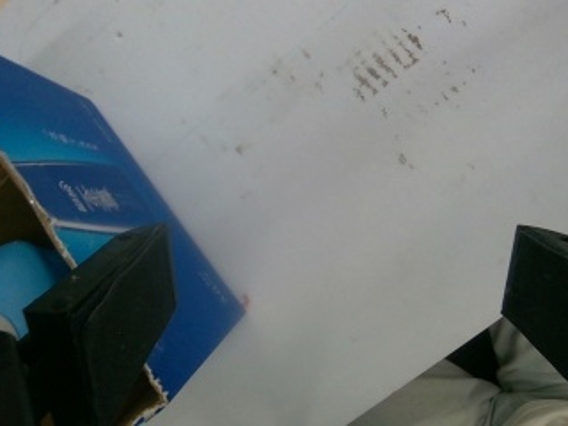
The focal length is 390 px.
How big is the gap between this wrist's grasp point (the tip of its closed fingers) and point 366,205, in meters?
0.23

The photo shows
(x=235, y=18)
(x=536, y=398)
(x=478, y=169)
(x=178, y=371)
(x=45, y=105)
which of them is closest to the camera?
(x=178, y=371)

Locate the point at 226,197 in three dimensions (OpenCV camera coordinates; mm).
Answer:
(-52, -14, 351)

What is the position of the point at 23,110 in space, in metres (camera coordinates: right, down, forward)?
(-0.161, -0.063, 0.244)

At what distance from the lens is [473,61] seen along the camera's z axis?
0.32 metres

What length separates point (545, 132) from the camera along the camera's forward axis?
1.046 feet

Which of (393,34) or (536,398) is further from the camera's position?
(536,398)

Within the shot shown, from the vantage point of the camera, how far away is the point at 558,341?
7.7 centimetres

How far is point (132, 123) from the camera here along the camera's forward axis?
0.36m

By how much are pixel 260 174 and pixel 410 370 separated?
219mm

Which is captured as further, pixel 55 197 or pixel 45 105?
pixel 45 105

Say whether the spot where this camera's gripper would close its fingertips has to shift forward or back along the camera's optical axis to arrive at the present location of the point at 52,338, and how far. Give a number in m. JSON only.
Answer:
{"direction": "back", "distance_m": 0.052}

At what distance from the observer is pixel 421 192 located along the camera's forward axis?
1.088 ft

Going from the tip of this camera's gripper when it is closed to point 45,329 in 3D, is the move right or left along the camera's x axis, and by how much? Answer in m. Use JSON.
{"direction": "left", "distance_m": 0.051}

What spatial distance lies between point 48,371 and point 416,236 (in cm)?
31.2

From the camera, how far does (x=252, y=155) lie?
348mm

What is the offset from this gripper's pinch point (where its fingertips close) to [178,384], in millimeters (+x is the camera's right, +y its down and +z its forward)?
(-70, 82, 91)

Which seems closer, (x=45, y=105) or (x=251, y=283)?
(x=45, y=105)

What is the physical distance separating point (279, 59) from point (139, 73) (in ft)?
0.43

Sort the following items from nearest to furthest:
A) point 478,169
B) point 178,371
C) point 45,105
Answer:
point 178,371 → point 45,105 → point 478,169

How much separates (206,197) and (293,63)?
0.471 feet

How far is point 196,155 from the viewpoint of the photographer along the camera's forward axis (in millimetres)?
354

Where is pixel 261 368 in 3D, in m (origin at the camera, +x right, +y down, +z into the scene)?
(-0.020, 0.142, 0.352)

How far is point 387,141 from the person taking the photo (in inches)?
13.15

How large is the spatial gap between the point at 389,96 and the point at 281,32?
0.367ft

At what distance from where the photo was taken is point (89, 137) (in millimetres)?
305

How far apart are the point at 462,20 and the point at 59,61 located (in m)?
0.37
